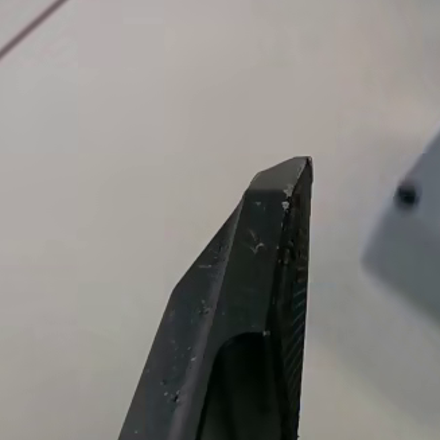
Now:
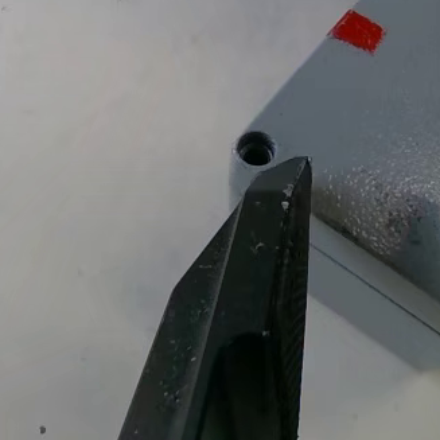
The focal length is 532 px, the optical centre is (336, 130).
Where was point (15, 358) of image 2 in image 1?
hidden
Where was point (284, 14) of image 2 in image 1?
[398, 92]
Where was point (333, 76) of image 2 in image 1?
out of view
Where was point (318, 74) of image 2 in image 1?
out of view
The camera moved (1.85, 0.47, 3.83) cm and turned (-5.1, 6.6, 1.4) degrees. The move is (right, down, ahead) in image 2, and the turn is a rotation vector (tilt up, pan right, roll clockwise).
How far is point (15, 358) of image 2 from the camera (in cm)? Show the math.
Same point in image 1: hidden, so can't triangulate
Depth ~ 13.0 cm
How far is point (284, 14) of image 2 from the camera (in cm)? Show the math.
Same point in image 1: (398, 92)
Lens distortion: small
With the camera's turn undone = (398, 92) rotated by (5.1, -6.6, -1.4) degrees = (335, 44)
Parallax in x = 335 - 284 = 51 px
Pixels from centre = 335 - 336 = -1 px
Depth = (focal length * move right - pixels from centre * move ahead) / parallax = (532 * 1.85 - (-1) * 3.83) / 51 = (984.2 - (-3.83)) / 51 = 988.03 / 51 = 19.4 cm
